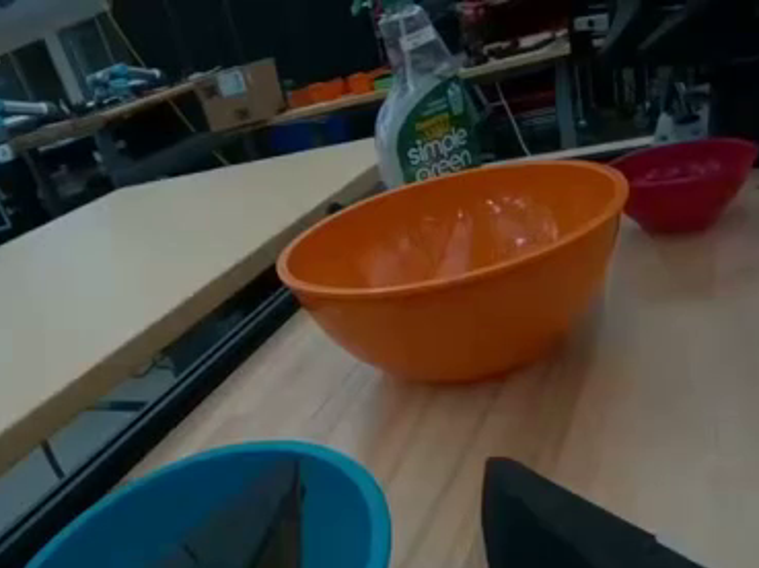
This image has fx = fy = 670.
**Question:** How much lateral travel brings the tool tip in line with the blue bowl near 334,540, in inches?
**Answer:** Left 0.6 in.

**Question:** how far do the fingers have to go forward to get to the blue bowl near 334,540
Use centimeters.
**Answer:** About 13.8 cm.

